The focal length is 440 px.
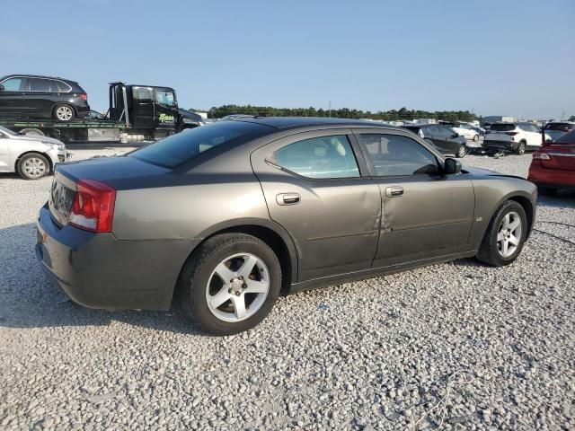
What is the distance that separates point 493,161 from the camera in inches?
671

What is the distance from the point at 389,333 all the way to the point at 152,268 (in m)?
1.66

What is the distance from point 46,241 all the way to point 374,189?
2354mm

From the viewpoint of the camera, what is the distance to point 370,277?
360 cm

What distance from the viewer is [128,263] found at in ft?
8.61

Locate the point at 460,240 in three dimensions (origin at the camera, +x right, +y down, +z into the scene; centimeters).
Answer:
(159, 23, 404)

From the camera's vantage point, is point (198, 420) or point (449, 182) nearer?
point (198, 420)

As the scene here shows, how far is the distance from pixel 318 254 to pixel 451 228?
1429 mm

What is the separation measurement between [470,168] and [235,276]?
2847 millimetres

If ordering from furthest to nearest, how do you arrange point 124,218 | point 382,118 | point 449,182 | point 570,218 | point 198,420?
point 382,118, point 570,218, point 449,182, point 124,218, point 198,420

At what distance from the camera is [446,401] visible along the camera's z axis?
2363 millimetres

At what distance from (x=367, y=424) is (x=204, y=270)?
130 centimetres

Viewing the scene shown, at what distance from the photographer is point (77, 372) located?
2527 mm

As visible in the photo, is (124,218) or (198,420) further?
(124,218)

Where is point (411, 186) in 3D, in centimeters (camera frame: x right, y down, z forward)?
(103, -24, 365)

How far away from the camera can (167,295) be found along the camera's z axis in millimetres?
2793

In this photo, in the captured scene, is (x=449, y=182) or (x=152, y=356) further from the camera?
(x=449, y=182)

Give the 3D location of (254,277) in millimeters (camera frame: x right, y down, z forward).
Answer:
(-231, 440, 3094)

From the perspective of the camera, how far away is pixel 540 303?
3650 mm

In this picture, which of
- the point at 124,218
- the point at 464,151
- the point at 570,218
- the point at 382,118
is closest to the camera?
the point at 124,218

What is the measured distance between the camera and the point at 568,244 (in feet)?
17.5

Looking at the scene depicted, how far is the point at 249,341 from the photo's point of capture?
2.94 meters

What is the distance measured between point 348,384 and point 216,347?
881 mm
